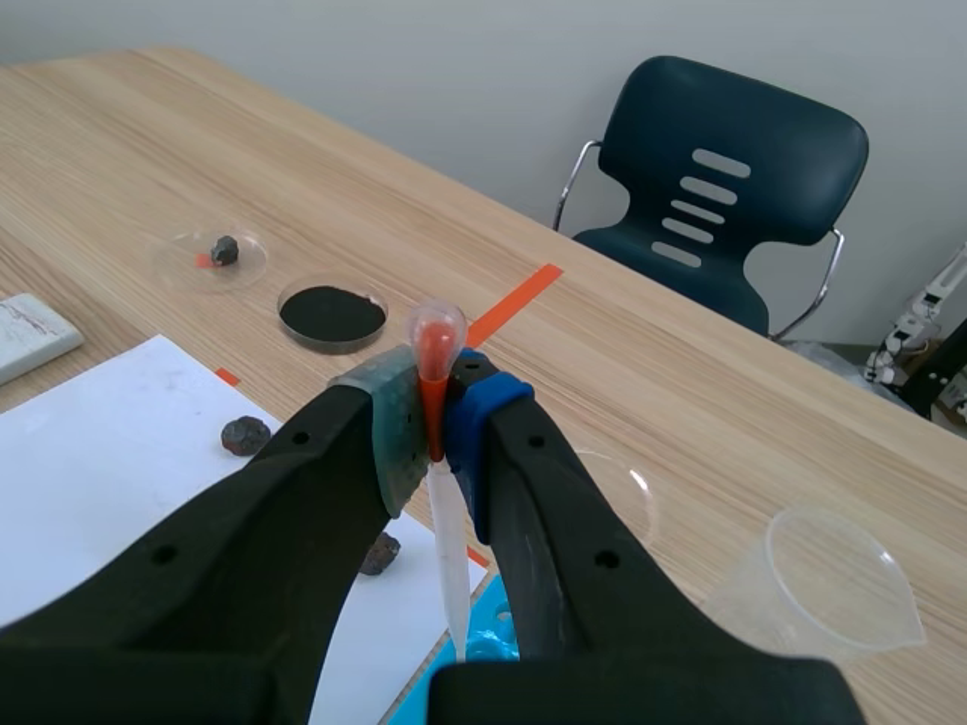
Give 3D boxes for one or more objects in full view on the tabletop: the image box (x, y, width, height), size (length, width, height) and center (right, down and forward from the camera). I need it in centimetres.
1. clear plastic beaker: [701, 506, 225, 157]; [7.7, 7.1, 9.8]; [16.8, 13.8, 32.1] cm

